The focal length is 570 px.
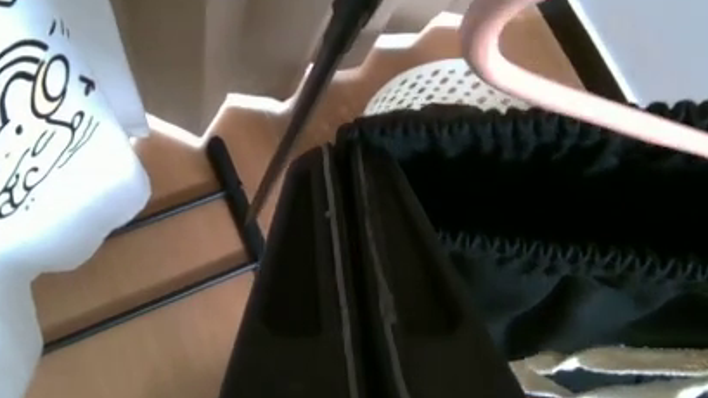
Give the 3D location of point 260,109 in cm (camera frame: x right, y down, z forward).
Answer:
(-21.5, -20.3, 127.2)

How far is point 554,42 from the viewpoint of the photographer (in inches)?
63.74

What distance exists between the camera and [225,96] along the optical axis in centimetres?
111.7

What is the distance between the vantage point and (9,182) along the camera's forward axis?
1.386 ft

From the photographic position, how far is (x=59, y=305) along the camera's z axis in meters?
1.041

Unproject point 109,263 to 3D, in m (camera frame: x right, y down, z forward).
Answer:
(-0.490, 0.131, 1.090)

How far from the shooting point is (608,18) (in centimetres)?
146.1

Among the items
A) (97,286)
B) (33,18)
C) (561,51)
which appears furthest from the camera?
(561,51)

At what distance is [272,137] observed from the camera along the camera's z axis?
49.69 inches

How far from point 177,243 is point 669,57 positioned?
1188 mm

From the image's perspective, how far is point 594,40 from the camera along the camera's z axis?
151.6cm

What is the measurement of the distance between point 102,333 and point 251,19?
669 millimetres

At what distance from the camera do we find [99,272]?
42.46 inches

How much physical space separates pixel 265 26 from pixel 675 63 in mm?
976

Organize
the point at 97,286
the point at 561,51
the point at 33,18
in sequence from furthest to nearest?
the point at 561,51 > the point at 97,286 > the point at 33,18

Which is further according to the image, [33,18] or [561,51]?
[561,51]

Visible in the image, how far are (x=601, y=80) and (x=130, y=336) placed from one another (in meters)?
1.315

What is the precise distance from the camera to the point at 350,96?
1326 millimetres

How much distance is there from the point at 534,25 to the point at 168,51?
1.124 metres

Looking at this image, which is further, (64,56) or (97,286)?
(97,286)

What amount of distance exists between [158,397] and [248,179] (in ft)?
1.575

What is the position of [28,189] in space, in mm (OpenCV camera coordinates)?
(-278, -8, 456)

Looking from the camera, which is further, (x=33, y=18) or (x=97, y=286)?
(x=97, y=286)
